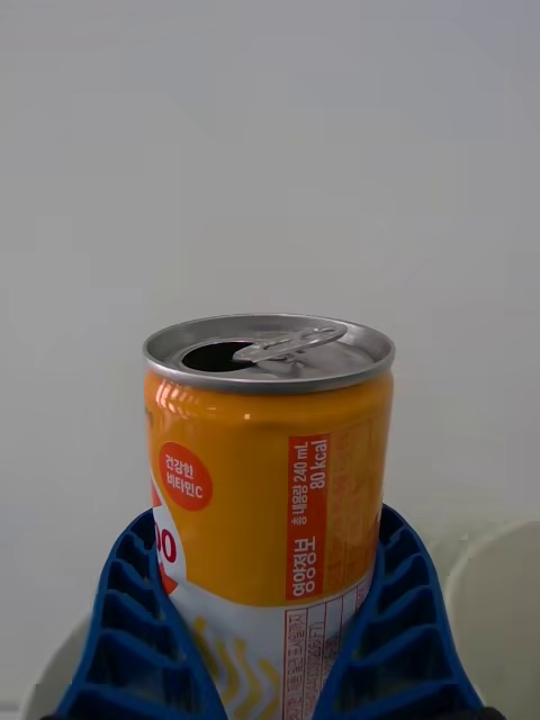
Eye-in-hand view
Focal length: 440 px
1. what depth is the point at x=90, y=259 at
The point at x=90, y=259 sits about 0.370 m away.
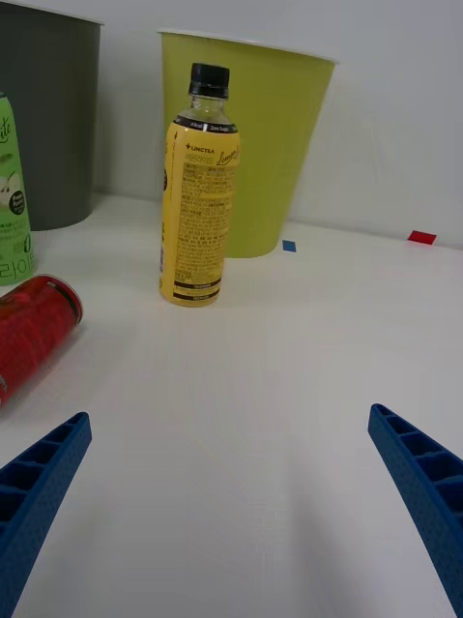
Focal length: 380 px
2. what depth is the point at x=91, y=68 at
The point at x=91, y=68 sits about 0.437 m away.
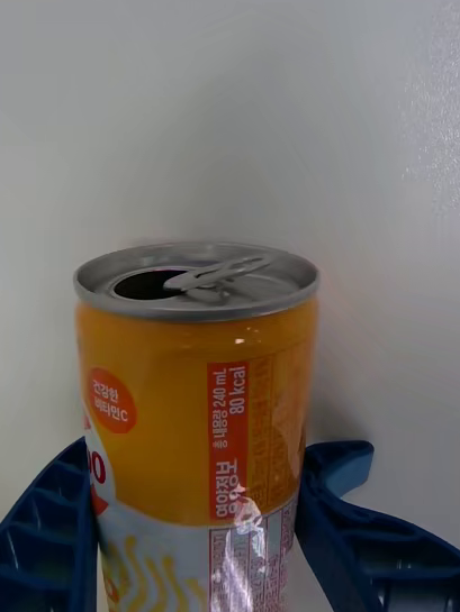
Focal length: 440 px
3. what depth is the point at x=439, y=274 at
The point at x=439, y=274 sits about 0.104 m away.
